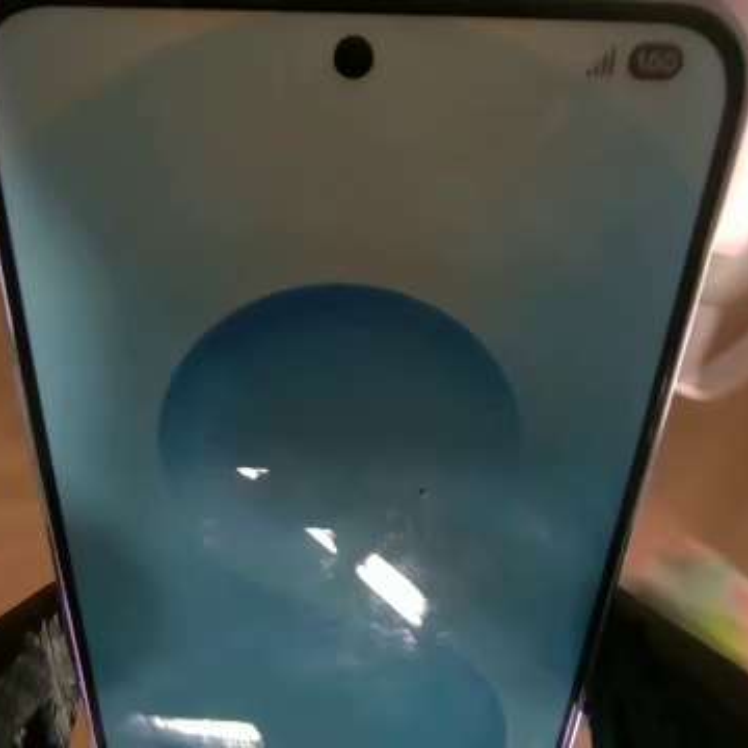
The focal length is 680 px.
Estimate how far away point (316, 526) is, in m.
0.077
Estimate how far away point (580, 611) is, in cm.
8.3
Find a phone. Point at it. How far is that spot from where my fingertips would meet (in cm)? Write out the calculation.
Where the fingertips would meet: at (331, 614), depth ≈ 9.5 cm
Phone: at (352, 206), depth ≈ 6.4 cm
Forward = object depth - fingertip depth = 6.4 - 9.5 = -3.1 cm
Right of the fingertips ≈ 0.2 cm
Down from the fingertips ≈ -5.0 cm
Distance = √(forward² + right² + down²) = √((-3.1)² + 0.2² + (-5.0)²) = 5.9 cm
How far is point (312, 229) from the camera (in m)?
0.065
